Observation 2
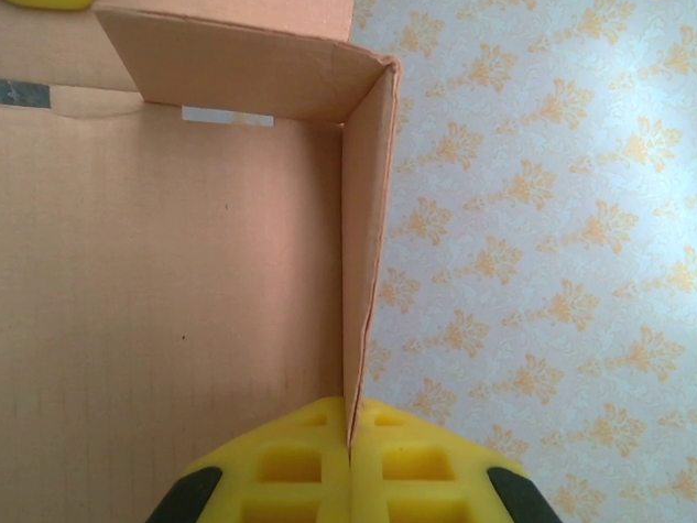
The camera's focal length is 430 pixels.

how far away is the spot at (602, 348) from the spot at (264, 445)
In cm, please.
50.5 cm
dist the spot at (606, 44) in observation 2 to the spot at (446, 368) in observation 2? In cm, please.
40.7 cm
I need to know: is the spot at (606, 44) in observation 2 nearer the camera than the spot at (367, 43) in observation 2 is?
yes
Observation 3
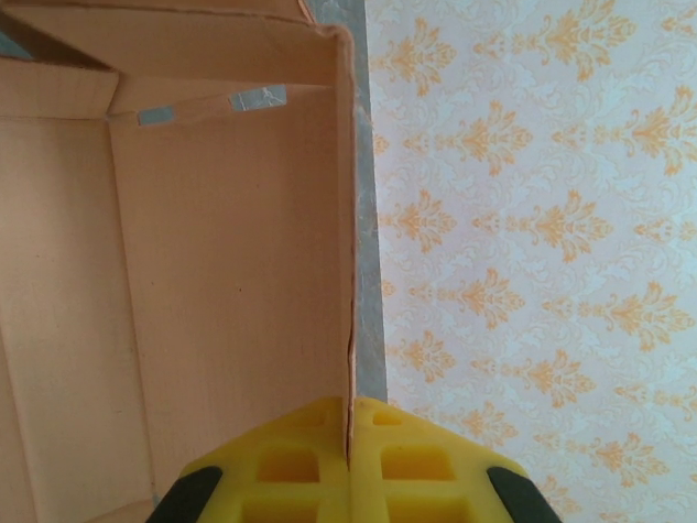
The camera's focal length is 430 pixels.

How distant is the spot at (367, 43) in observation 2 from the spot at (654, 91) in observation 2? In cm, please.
32.9 cm
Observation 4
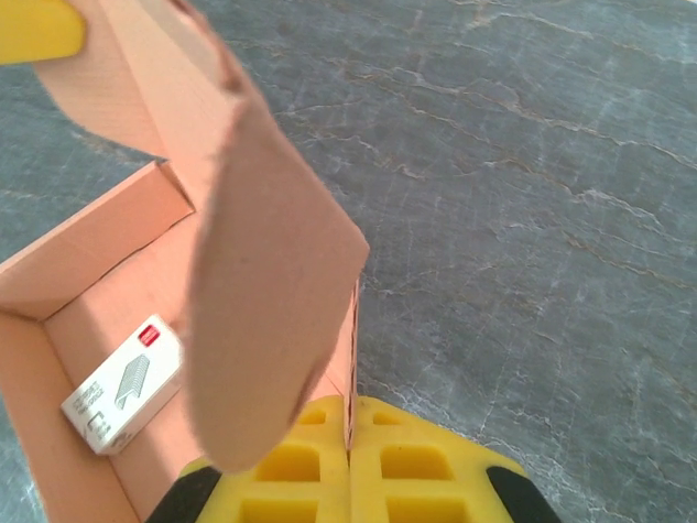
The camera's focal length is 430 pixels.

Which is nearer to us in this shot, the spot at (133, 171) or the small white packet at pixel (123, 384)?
the small white packet at pixel (123, 384)
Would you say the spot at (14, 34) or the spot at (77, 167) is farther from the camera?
the spot at (77, 167)
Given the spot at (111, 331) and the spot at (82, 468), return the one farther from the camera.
the spot at (111, 331)
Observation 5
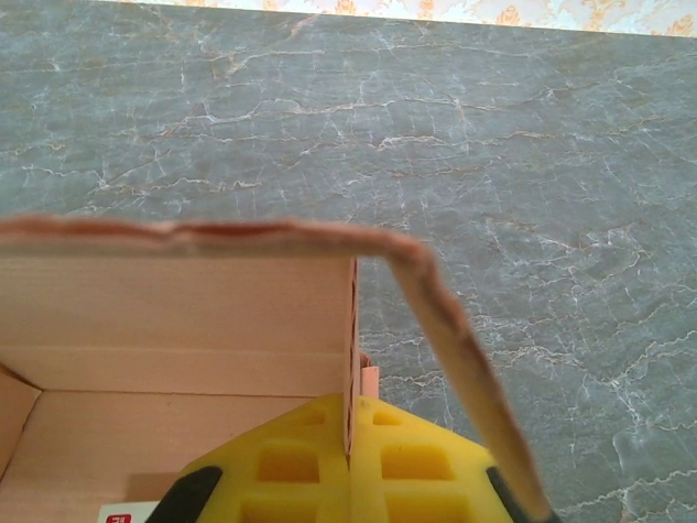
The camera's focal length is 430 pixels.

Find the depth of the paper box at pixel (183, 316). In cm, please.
10.7 cm
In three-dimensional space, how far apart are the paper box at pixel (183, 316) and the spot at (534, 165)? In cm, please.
23.0 cm
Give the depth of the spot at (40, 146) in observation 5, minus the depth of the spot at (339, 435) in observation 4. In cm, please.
20.3 cm
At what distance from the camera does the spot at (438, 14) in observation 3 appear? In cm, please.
34.3 cm
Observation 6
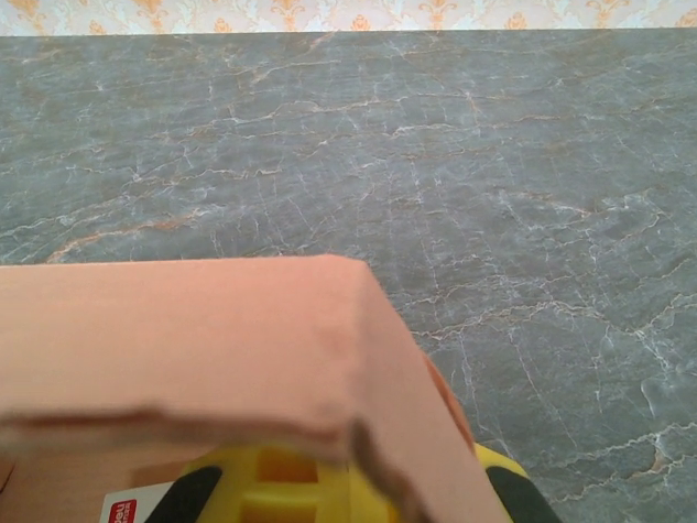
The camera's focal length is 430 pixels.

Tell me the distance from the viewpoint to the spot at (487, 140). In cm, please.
27.2 cm
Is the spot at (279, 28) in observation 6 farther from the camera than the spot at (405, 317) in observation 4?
yes
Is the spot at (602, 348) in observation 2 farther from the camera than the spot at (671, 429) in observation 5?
yes
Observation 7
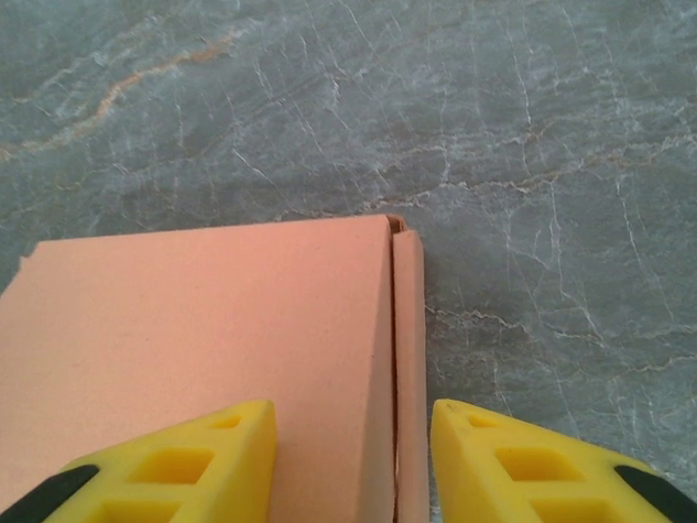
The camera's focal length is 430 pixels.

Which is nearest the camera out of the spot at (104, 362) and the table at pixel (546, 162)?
the spot at (104, 362)
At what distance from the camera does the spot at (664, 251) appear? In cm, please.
14.3 cm
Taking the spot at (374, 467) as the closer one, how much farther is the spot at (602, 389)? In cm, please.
4.5 cm
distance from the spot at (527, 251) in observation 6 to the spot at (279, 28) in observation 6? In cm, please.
34.9 cm
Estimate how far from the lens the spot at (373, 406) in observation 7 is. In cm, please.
10.3 cm
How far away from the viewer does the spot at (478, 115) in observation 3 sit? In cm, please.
35.3 cm
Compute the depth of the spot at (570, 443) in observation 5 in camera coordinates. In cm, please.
17.4 cm
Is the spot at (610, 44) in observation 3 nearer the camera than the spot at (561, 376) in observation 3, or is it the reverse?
the spot at (610, 44) in observation 3
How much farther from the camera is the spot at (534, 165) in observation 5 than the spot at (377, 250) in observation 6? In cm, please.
3.8 cm
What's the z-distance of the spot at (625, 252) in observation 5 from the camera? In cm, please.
22.4 cm
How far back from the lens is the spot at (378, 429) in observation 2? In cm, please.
7.6 cm
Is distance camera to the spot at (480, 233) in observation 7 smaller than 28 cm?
yes
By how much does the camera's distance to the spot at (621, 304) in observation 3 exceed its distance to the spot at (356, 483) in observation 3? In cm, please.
28.9 cm
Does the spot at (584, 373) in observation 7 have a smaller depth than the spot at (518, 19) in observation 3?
yes
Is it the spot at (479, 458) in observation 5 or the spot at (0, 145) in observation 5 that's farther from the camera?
the spot at (0, 145) in observation 5
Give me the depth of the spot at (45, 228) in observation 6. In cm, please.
25.5 cm
